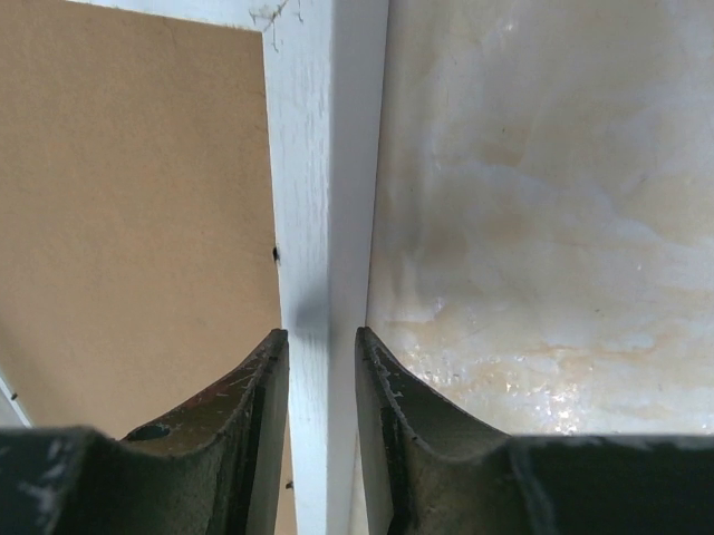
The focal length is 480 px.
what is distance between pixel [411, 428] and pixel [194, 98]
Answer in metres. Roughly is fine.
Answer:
Roughly 0.12 m.
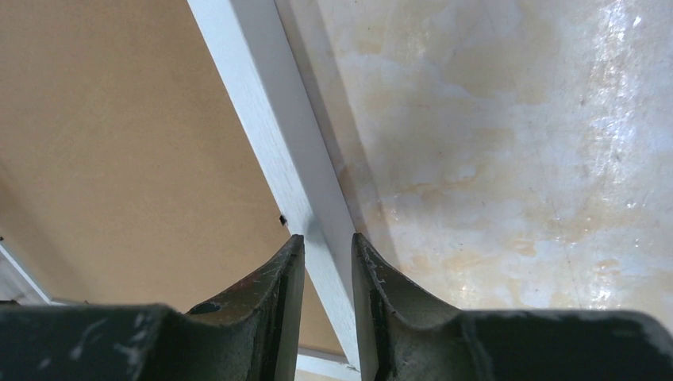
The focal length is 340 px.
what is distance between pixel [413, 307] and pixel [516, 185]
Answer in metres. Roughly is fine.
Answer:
Roughly 0.08 m.
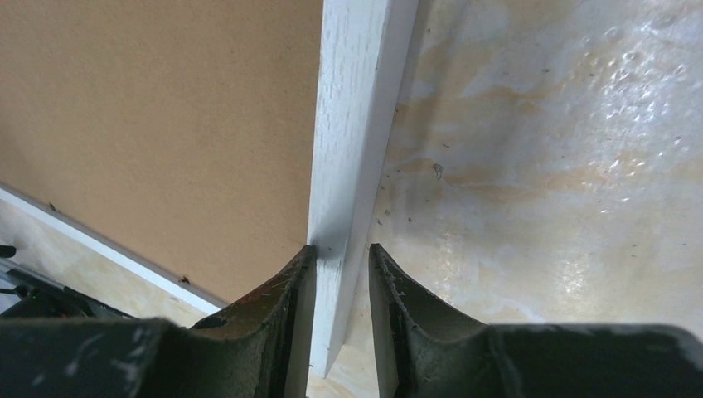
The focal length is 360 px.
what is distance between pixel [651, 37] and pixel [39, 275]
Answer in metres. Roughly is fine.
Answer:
Roughly 0.67 m.
